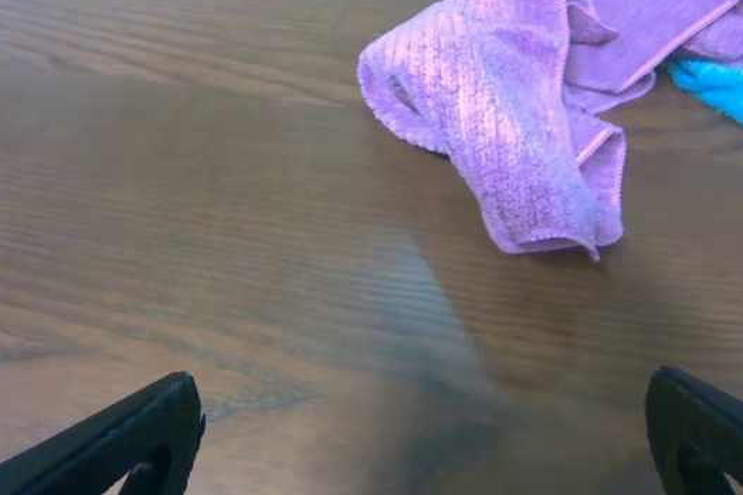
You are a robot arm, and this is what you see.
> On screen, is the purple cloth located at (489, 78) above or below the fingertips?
Above
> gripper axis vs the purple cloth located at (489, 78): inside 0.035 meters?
No
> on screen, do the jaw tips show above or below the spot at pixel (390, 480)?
Above
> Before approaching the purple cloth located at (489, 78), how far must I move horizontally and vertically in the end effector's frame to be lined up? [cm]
3.4 to the right, 5.0 up
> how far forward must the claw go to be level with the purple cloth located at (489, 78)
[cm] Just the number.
15.3
